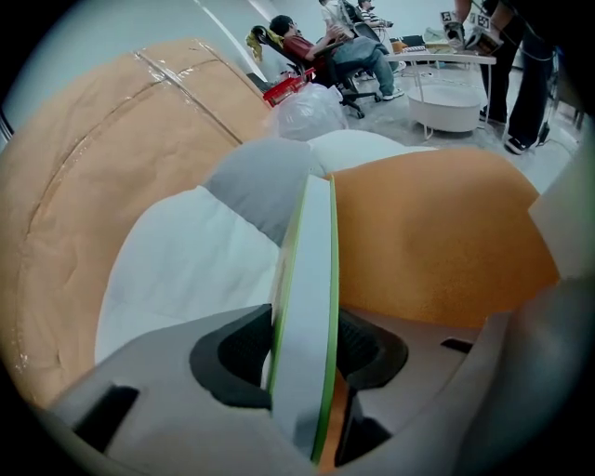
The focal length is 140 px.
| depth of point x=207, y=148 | 31.9 centimetres |
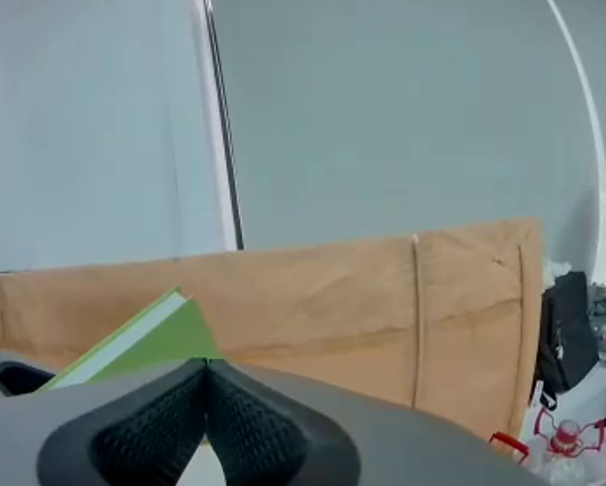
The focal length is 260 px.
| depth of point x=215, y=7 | 69.7 centimetres |
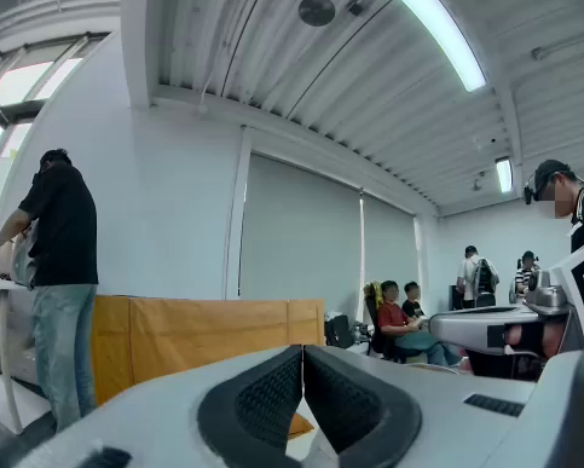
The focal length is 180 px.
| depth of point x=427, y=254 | 296.6 centimetres |
